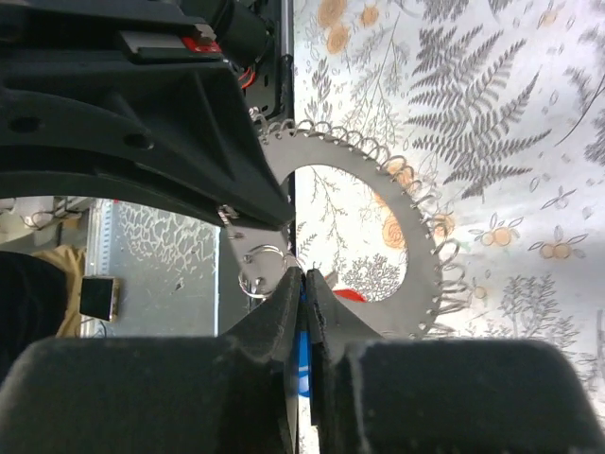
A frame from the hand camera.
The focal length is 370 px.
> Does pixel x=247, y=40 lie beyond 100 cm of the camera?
no
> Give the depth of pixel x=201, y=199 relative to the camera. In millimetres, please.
approx. 168 mm
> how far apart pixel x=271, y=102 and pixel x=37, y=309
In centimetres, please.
approx. 89.6 cm
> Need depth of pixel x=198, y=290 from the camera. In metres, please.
approx. 0.488 m
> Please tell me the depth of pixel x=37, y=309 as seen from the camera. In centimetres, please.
approx. 93.4 cm
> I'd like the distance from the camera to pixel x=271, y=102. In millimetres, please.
approx. 421 mm
